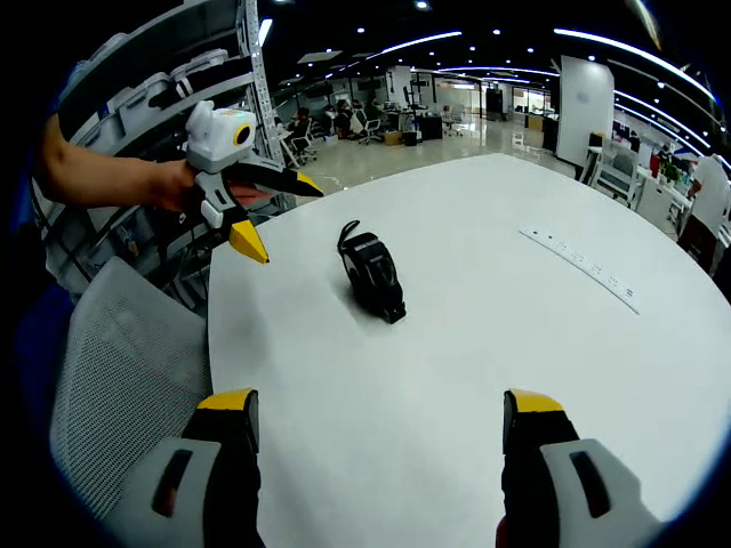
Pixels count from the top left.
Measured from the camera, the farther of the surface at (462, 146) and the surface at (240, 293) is the surface at (462, 146).
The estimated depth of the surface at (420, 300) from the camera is 315mm.
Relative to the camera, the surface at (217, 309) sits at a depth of 351mm.
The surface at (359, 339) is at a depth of 281mm.
